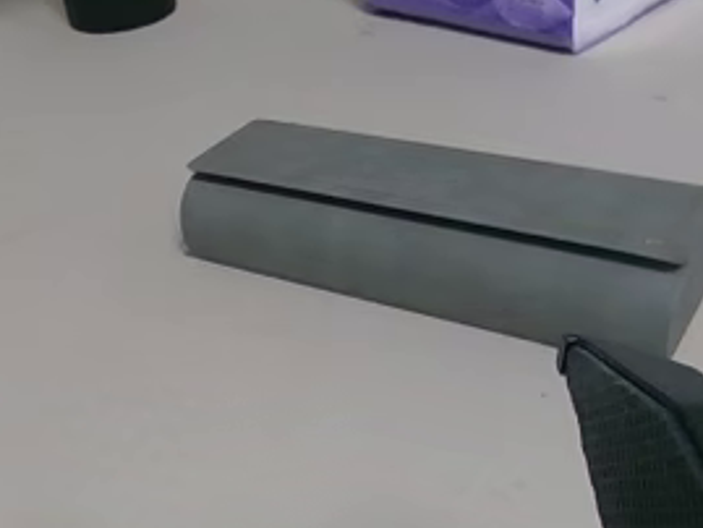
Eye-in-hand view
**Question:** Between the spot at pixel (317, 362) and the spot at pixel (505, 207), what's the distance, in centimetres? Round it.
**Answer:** 7 centimetres.

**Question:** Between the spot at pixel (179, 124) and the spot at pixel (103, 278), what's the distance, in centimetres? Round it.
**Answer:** 12 centimetres.

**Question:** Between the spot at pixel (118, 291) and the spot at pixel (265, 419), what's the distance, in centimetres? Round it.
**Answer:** 8 centimetres.

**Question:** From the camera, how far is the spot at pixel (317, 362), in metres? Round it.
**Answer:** 0.29 metres.

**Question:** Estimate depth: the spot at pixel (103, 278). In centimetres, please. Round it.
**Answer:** 34 centimetres.

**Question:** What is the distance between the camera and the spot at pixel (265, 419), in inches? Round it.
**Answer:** 11 inches.

